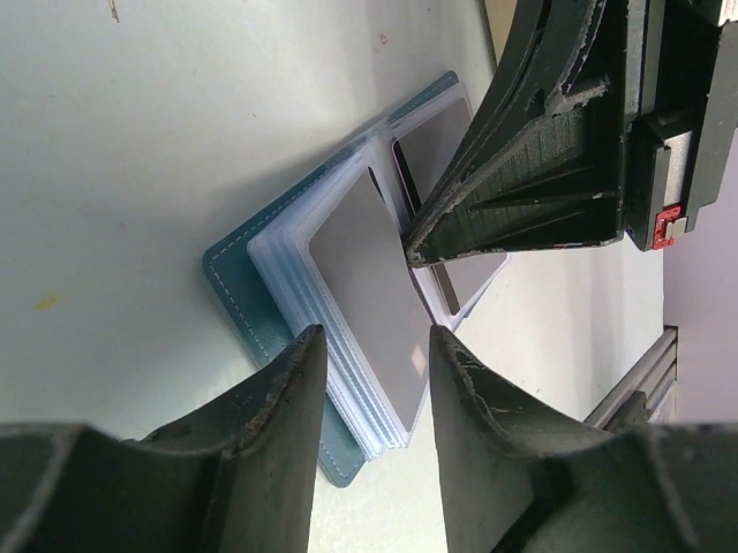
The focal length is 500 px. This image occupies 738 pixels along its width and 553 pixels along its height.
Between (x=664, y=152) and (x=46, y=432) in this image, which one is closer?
(x=46, y=432)

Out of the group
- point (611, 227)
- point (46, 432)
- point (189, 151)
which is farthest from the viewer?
point (611, 227)

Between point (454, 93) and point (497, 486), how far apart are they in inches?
7.86

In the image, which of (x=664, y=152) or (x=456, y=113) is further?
(x=456, y=113)

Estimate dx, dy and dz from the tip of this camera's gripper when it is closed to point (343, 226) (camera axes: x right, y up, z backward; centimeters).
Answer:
(-1.1, 3.5, -1.3)

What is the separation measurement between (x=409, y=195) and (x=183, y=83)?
9.5 centimetres

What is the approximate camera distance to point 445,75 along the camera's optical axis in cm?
22.9

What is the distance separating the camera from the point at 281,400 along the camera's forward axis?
0.295 ft

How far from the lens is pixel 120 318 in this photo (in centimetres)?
12.5

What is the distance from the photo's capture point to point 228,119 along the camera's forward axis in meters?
0.146

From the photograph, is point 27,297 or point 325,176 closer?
point 27,297

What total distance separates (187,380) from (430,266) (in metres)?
0.112

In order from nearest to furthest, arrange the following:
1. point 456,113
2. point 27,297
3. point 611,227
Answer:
point 27,297, point 611,227, point 456,113

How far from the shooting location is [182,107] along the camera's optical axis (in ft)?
0.445

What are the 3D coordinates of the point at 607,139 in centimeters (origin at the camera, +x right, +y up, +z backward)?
(7.7, 4.4, -15.7)

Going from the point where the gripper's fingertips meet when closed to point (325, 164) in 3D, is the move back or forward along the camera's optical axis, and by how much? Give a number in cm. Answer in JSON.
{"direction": "forward", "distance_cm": 2.3}

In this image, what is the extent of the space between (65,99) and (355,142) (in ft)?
0.311

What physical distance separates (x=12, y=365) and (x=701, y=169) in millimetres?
189

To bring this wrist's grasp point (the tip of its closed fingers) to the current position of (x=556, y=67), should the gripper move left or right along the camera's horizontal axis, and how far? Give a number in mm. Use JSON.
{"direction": "right", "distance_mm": 50}

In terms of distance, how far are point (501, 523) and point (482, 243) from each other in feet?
0.471

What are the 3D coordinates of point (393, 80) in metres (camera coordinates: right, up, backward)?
(0.010, 0.080, -0.202)

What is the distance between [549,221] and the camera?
0.188m

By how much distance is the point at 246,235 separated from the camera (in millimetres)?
147

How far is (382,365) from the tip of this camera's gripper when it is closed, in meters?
0.028

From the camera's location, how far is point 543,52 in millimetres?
143

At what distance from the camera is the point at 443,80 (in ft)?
0.737

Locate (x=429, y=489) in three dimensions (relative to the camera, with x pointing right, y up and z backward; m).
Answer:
(0.029, -0.100, -0.230)
